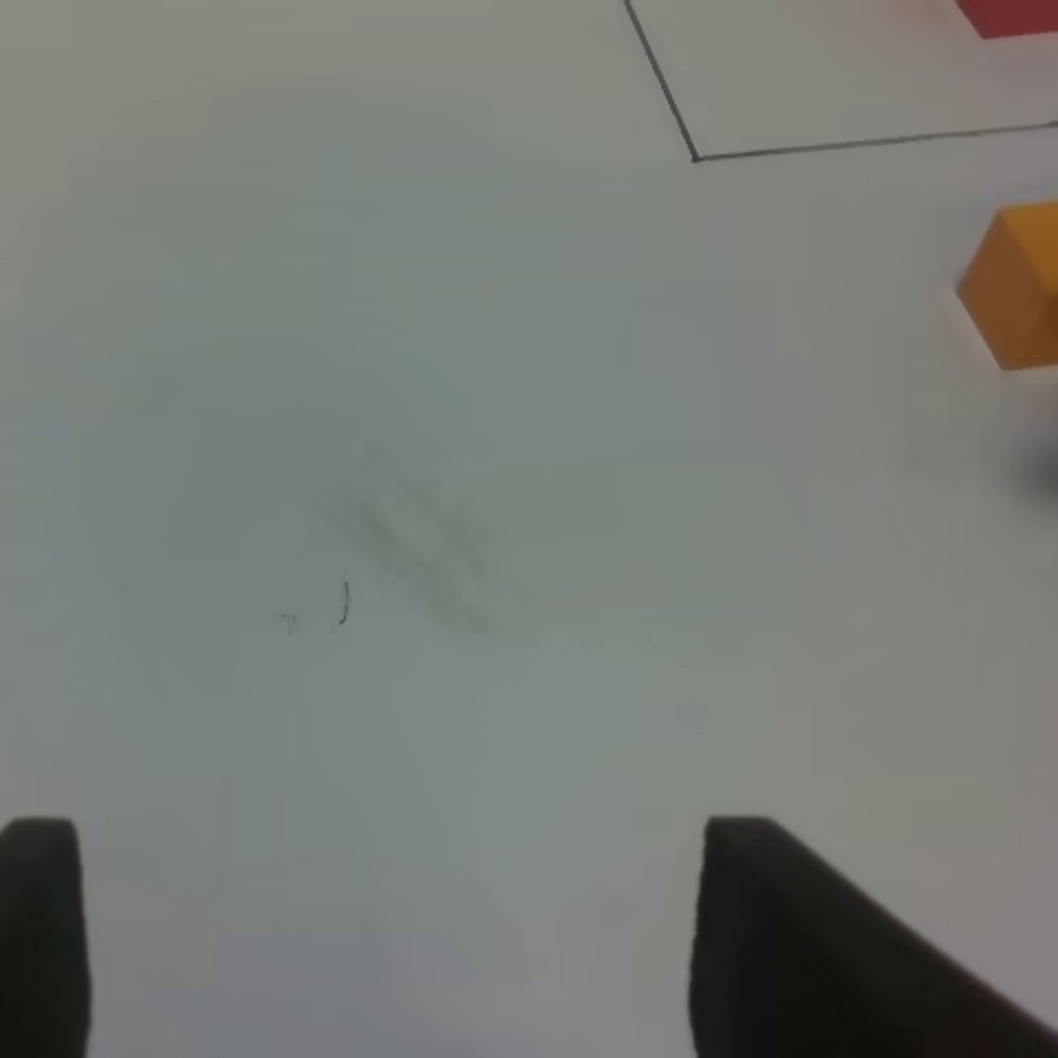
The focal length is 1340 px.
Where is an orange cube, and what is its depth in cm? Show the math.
Pixel: (1019, 283)
Edges: (1007, 208), (1007, 369)
Size in the image = 369 - 208 = 161 px
Physical size: about 5.0 cm
Distance = focal length * physical size / size in the image = 1340 * 5.0 / 161 = 41.6 cm
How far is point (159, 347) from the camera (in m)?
0.440
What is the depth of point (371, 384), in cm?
42.9
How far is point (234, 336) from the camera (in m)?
0.443
